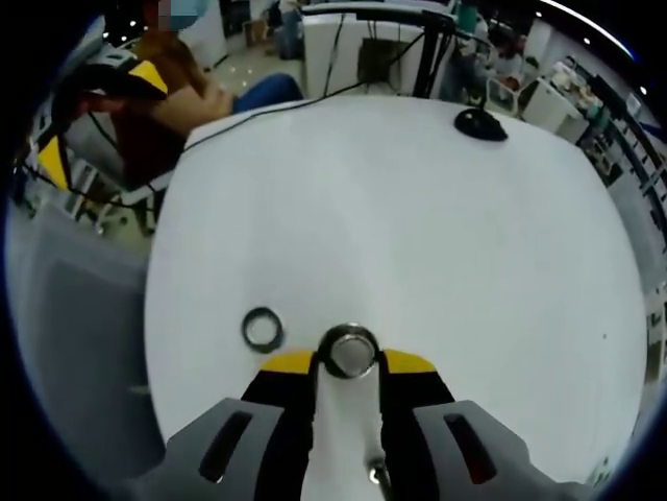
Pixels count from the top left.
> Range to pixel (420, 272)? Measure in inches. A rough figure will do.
7 in
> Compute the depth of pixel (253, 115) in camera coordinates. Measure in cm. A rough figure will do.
26 cm
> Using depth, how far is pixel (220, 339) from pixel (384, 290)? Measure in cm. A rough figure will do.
14 cm
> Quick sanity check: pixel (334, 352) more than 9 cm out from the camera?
yes
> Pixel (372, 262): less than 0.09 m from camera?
no
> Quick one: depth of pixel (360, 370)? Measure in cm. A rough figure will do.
13 cm
